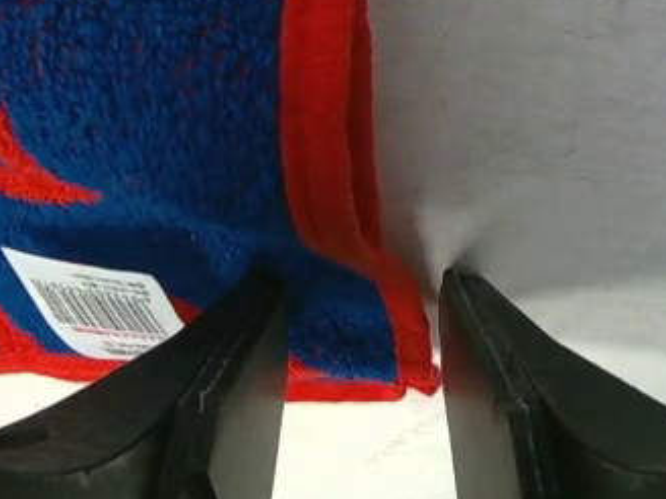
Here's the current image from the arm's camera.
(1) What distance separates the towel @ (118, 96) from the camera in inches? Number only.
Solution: 3.9
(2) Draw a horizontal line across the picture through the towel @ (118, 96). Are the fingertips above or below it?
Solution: below
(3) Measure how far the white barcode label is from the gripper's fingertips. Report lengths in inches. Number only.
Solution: 1.7
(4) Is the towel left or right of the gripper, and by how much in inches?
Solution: 1.1 left
